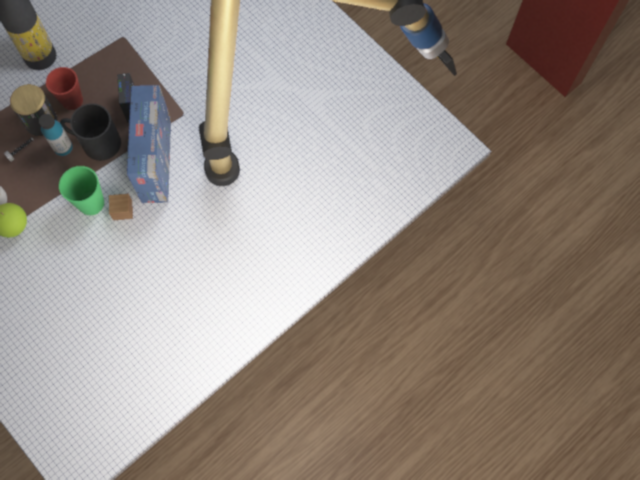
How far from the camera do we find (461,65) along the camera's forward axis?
296.1 cm

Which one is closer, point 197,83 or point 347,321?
point 197,83

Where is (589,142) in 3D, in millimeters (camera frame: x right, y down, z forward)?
(900, -326, 2865)

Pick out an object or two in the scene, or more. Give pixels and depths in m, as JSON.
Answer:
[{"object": "can", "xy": [31, 107], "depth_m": 1.829}]

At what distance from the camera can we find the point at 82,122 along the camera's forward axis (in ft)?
6.165

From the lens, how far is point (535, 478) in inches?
98.31

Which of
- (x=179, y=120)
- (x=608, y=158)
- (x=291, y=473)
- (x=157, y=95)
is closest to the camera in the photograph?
(x=157, y=95)

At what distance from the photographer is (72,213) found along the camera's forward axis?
6.131 ft

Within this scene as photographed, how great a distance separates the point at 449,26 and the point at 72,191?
5.467ft

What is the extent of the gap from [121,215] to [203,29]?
0.506 m

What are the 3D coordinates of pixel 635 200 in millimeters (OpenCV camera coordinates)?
(1028, -129, 2795)

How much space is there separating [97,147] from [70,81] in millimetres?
194

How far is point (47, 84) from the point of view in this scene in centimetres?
187.1

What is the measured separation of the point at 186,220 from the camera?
1.865m

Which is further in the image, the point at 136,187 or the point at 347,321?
the point at 347,321

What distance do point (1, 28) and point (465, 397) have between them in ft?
5.351

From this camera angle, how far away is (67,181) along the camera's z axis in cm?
180.4

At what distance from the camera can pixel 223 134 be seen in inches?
67.08
